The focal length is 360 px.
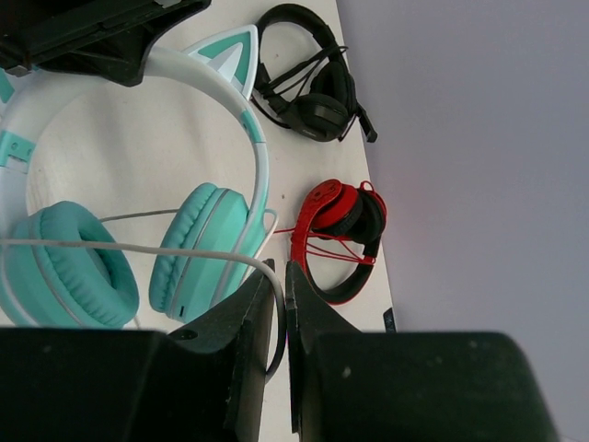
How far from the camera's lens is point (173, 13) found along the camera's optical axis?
16.5cm

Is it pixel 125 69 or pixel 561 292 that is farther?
pixel 561 292

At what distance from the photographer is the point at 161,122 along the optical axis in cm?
41.1

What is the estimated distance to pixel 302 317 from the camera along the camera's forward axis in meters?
0.085

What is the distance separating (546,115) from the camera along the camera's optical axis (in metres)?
0.458

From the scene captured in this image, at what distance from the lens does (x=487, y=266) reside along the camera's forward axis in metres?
0.568

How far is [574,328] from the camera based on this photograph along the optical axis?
0.504 m

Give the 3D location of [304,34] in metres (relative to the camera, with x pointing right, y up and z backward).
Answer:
(0.015, 0.301, -0.563)

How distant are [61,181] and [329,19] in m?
0.492

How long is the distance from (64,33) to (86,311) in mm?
138

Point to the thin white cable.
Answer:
[138,248]

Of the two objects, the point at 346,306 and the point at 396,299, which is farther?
the point at 396,299

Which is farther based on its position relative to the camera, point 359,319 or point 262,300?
point 359,319

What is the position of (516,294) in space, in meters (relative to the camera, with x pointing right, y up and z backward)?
(0.341, -0.104, -0.548)

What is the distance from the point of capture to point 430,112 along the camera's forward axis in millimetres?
565

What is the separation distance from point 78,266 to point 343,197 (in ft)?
1.204

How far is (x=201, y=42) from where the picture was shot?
9.24 inches

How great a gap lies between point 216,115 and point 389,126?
312 mm
